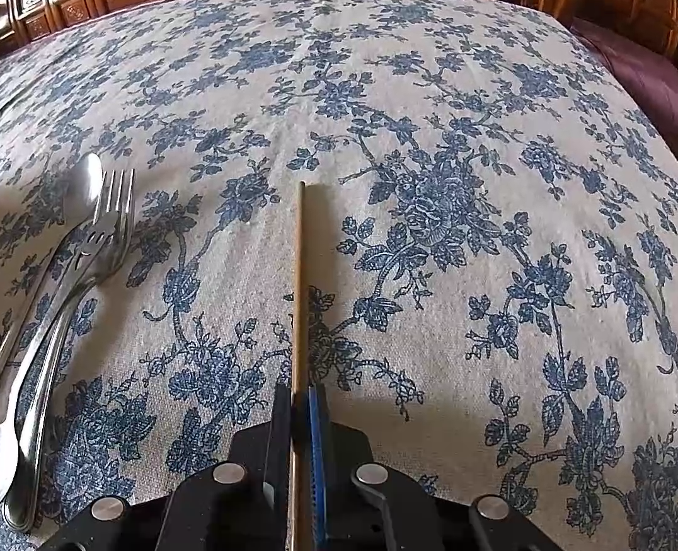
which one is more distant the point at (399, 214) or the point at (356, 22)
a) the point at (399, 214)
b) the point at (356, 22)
b
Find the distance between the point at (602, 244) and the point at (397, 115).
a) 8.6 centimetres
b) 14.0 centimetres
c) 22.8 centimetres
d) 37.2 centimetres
b
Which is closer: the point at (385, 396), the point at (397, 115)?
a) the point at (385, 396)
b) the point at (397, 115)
a
